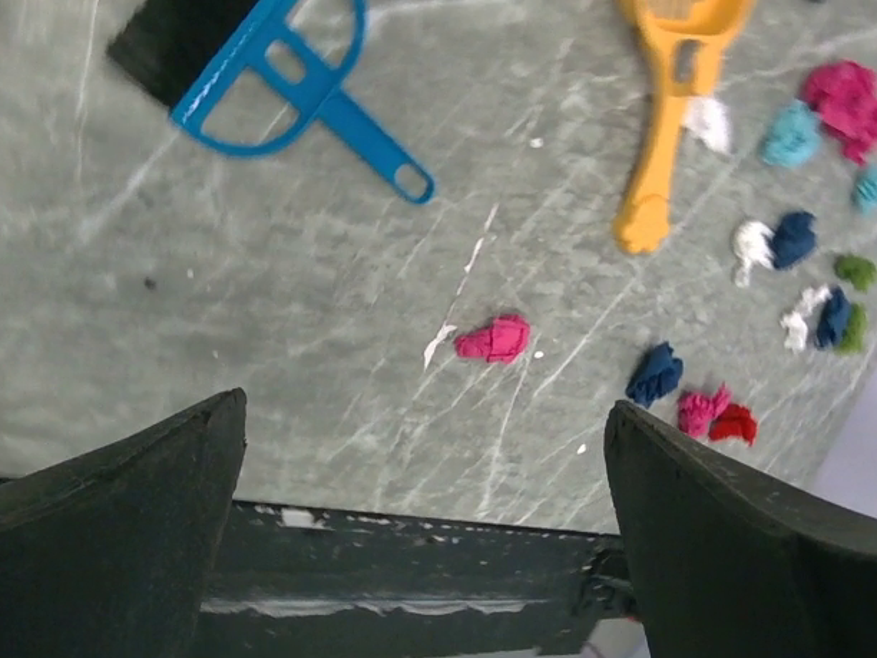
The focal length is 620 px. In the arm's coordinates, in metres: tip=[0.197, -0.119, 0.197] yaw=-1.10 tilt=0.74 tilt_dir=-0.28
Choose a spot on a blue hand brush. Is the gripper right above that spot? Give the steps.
Blue hand brush: pixel (198, 36)
Spot straight below the gripper: (228, 246)
Error right in the image ≈ -0.003 m
Error up in the image ≈ 0.093 m
Image right, in the arm's axes = (cos(yaw), sin(yaw)) = (cos(-1.10), sin(-1.10)) = (0.454, -0.891)
Image up, in the arm's axes = (-sin(yaw), cos(yaw)) = (0.891, 0.454)
Move = error right * image right + error up * image up = -0.003 * (0.454, -0.891) + 0.093 * (0.891, 0.454) = (0.082, 0.045) m
Target = tip + move = (0.197, -0.119) + (0.082, 0.045) = (0.279, -0.074) m
Length of the move = sqrt(0.082^2 + 0.045^2) = 0.094 m
Lined up (within 0.02 m)? 0.094 >= 0.02, so no
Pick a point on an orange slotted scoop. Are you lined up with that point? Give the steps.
Orange slotted scoop: pixel (688, 17)
Spot straight below the gripper: (228, 246)
Error right in the image ≈ 0.288 m
Error up in the image ≈ 0.117 m
Image right, in the arm's axes = (cos(yaw), sin(yaw)) = (cos(-1.10), sin(-1.10)) = (0.454, -0.891)
Image up, in the arm's axes = (-sin(yaw), cos(yaw)) = (0.891, 0.454)
Move = error right * image right + error up * image up = 0.288 * (0.454, -0.891) + 0.117 * (0.891, 0.454) = (0.235, -0.203) m
Target = tip + move = (0.197, -0.119) + (0.235, -0.203) = (0.432, -0.322) m
Length of the move = sqrt(0.235^2 + (-0.203)^2) = 0.311 m
Lined up (within 0.02 m)? 0.311 >= 0.02, so no
